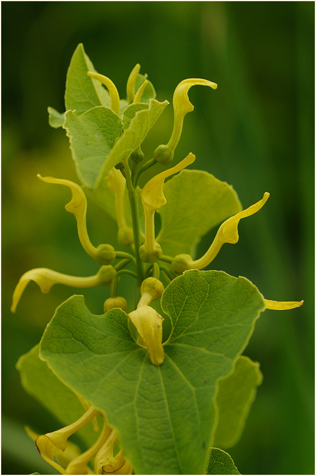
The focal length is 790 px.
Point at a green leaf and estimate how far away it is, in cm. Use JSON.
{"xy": [52, 393], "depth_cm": 23.4}
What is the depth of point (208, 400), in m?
0.165
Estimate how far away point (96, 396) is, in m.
0.168
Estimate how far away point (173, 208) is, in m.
0.226
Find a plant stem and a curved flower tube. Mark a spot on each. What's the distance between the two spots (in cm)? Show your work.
Plant stem: at (134, 222), depth ≈ 19.5 cm
Curved flower tube: at (59, 278), depth ≈ 20.3 cm
Offset in the image plane ≈ 2.4 cm
Depth offset = 20.3 - 19.5 = 0.8 cm
Total distance = sqrt(offset in the image plane^2 + depth offset^2) = sqrt(2.4^2 + 0.8^2) = 2.5 cm
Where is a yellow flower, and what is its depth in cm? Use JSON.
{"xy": [156, 200], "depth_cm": 19.1}
